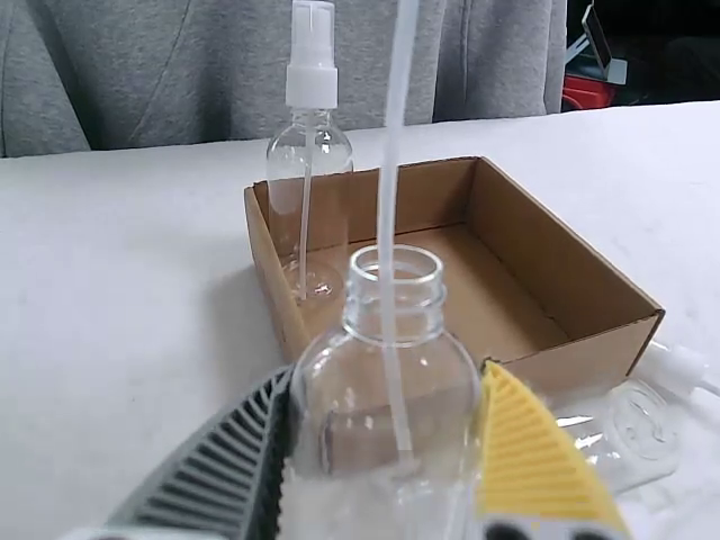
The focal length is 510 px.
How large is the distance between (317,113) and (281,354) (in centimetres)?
12.3

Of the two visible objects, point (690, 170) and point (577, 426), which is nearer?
point (577, 426)

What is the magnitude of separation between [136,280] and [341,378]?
0.817ft

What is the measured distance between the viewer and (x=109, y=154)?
1.430 ft

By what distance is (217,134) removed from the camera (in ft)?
1.630

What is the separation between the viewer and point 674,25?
1.808 meters

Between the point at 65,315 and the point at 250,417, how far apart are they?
0.807 feet

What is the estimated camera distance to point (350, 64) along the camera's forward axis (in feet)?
1.524

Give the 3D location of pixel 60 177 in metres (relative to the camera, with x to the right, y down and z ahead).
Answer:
(-0.242, -0.075, 0.408)

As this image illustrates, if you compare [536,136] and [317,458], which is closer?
[317,458]

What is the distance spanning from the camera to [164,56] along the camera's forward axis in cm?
43.4

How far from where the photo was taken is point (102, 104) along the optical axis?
17.99 inches

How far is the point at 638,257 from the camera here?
358mm

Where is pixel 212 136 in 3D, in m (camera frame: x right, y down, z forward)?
(-0.146, -0.131, 0.495)

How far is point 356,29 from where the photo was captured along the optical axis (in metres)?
0.446

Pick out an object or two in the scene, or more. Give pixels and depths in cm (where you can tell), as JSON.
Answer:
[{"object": "clear open-necked bottle", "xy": [388, 372]}, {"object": "cardboard box", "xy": [512, 264], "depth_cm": 32.5}, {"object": "capped bottle", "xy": [309, 140], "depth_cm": 23.9}]

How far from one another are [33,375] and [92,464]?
0.068 m

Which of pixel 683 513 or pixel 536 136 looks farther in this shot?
pixel 536 136
